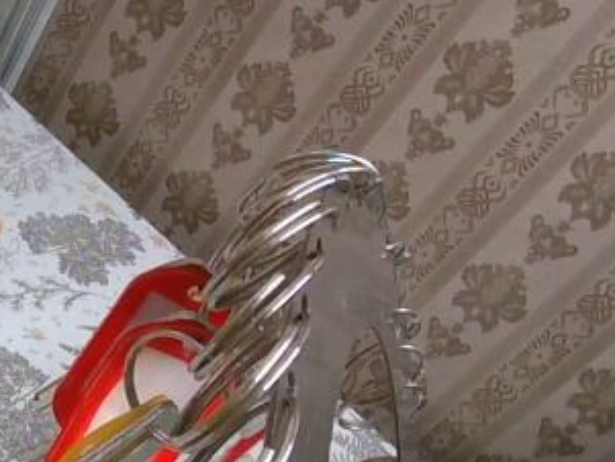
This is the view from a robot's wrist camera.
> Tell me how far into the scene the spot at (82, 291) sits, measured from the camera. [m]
0.644 m.
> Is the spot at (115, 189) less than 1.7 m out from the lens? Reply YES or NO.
YES.
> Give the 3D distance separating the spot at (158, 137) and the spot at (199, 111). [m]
0.056 m.
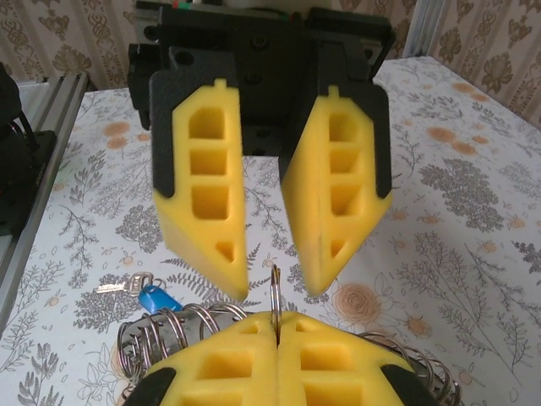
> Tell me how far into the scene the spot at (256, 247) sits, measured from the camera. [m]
0.346 m.
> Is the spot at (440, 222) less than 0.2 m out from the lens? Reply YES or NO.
NO.
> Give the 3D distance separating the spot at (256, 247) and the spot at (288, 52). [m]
0.251 m.
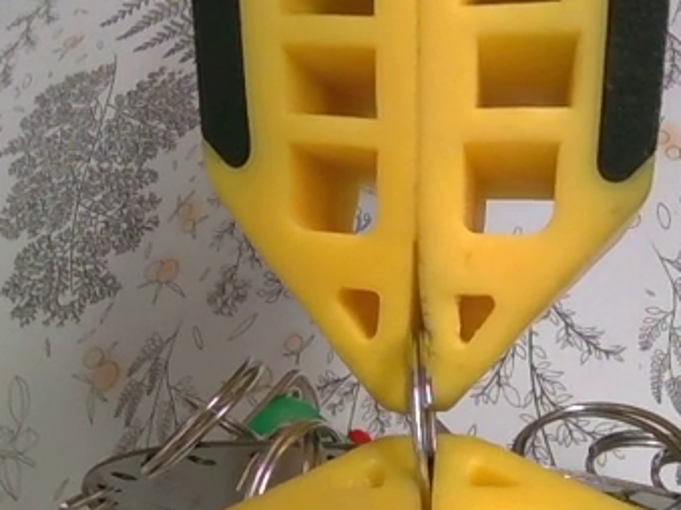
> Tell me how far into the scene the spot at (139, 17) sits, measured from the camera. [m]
0.437 m.
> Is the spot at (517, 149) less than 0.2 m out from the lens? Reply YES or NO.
YES.
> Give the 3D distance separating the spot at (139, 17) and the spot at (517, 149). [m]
0.396 m.
